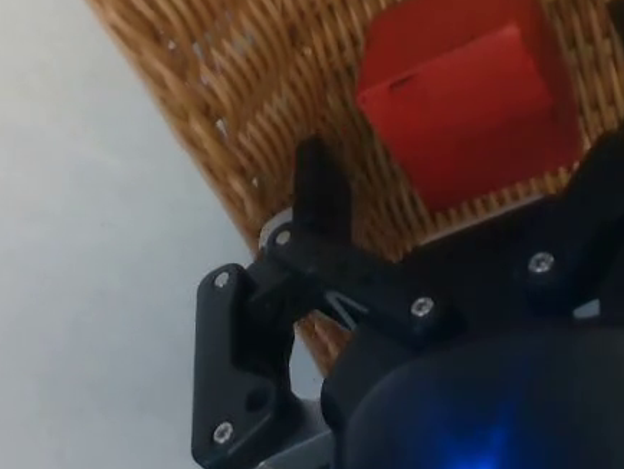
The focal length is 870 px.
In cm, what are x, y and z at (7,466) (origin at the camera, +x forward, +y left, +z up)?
(53.4, 17.8, -13.6)

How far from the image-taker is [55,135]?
359mm

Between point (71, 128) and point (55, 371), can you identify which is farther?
point (55, 371)

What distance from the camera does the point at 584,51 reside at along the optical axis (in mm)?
282

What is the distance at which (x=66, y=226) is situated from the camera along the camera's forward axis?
0.39 meters

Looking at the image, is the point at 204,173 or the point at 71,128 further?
the point at 71,128

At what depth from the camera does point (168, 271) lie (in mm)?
403

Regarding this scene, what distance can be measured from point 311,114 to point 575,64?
0.09m

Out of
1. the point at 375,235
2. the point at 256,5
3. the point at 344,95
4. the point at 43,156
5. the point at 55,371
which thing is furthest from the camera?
the point at 55,371

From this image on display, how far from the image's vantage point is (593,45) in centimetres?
28.0

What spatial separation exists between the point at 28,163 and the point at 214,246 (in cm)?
8.4

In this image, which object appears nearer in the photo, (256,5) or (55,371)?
(256,5)

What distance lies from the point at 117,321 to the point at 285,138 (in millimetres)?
176

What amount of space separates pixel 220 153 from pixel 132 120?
8.4 cm

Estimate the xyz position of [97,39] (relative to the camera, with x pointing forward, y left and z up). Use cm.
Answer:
(32.4, 7.8, 7.1)

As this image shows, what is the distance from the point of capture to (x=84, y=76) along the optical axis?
33.7 centimetres

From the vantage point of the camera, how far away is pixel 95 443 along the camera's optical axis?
0.51 meters

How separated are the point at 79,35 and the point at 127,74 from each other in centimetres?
2.1

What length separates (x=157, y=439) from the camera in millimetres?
496

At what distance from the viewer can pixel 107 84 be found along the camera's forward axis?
337 millimetres

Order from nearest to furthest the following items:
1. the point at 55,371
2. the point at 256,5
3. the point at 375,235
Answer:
the point at 256,5
the point at 375,235
the point at 55,371

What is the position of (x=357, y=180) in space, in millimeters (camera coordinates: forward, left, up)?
(330, -17, 20)
